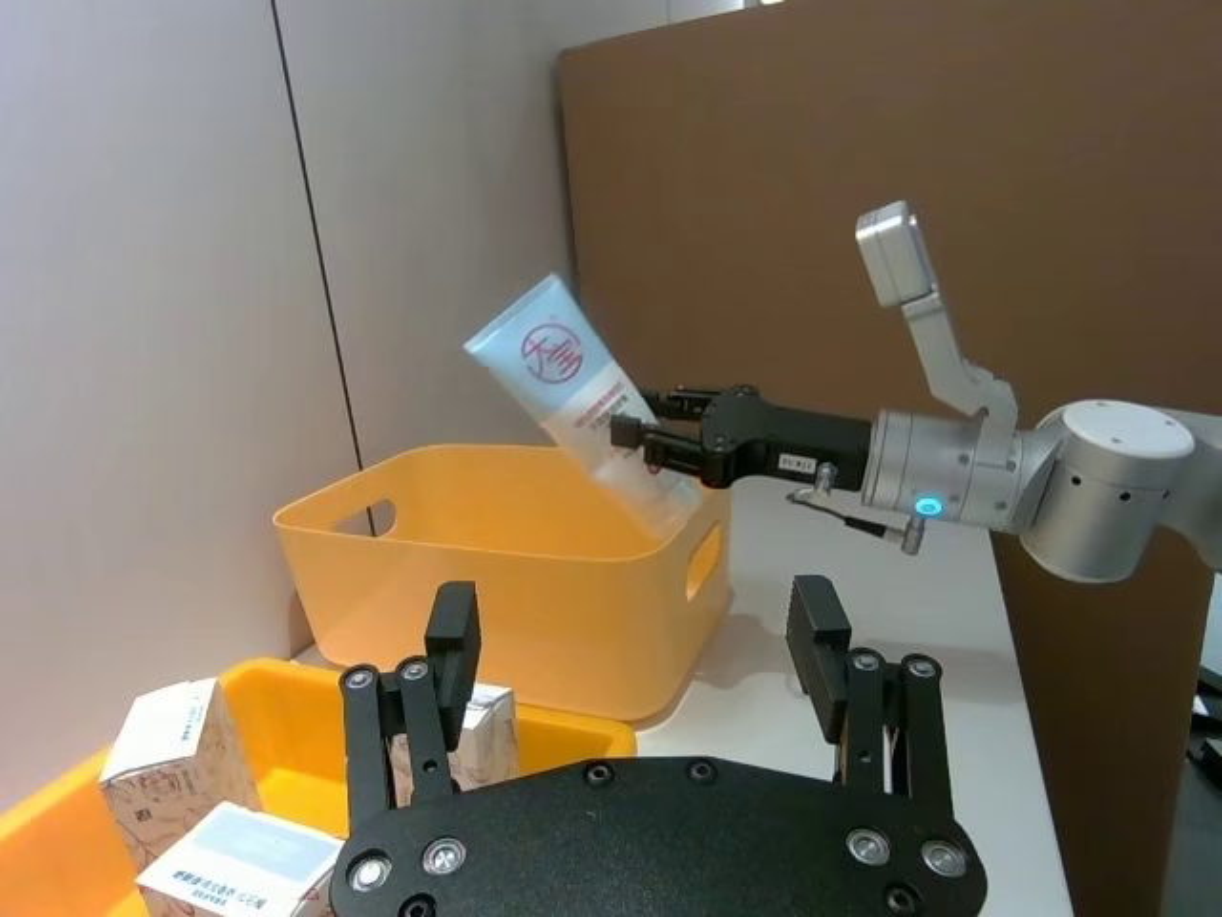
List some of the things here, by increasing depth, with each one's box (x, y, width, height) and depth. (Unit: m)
1. small cardboard box: [137, 802, 205, 115]; 0.239 m
2. small cardboard box: [99, 678, 161, 191]; 0.294 m
3. small cardboard box: [390, 684, 129, 122]; 0.304 m
4. yellow plastic tray: [0, 659, 636, 258]; 0.326 m
5. orange plastic basket: [275, 445, 454, 275]; 0.427 m

